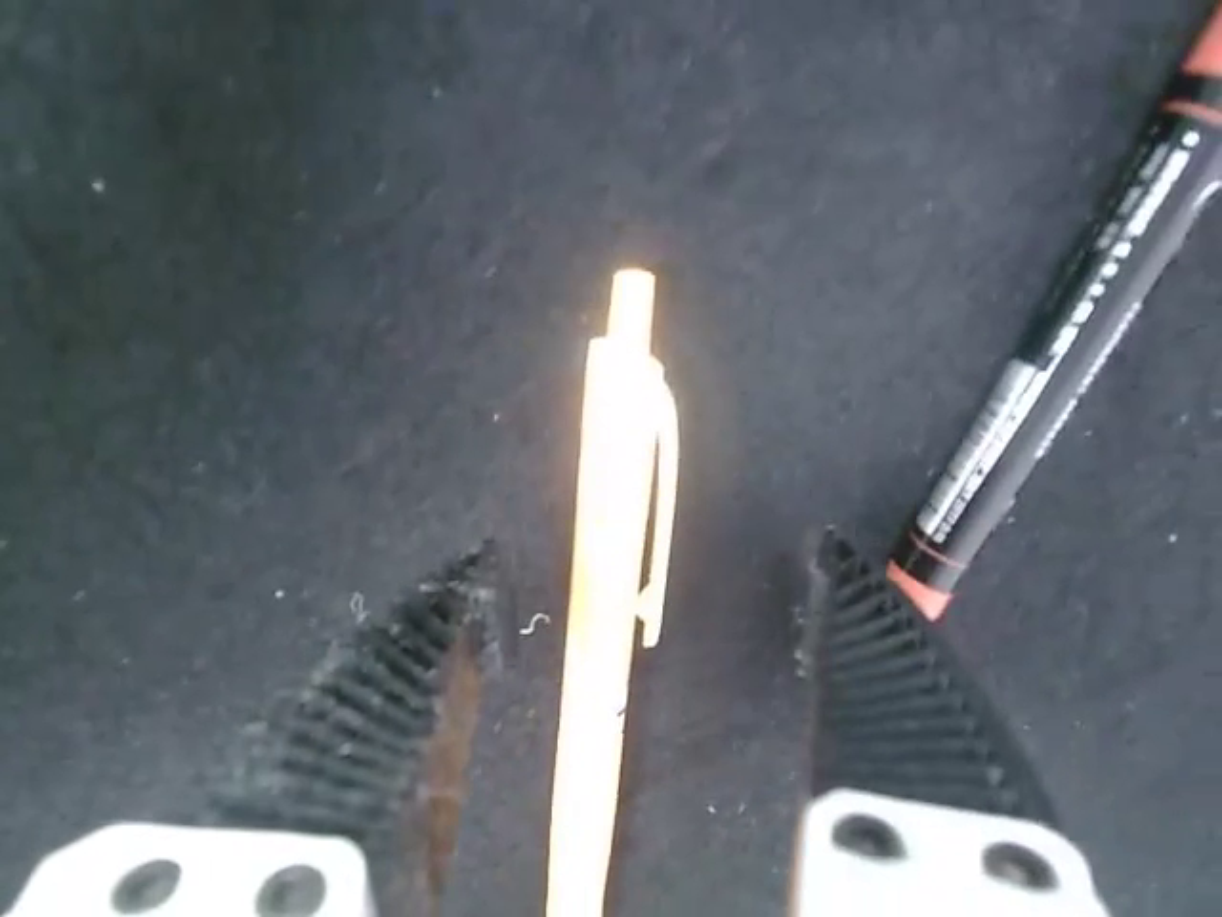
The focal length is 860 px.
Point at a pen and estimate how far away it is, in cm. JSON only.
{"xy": [621, 423], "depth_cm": 12.7}
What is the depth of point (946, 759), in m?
0.09
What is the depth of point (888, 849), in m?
0.08
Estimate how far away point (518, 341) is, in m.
0.13
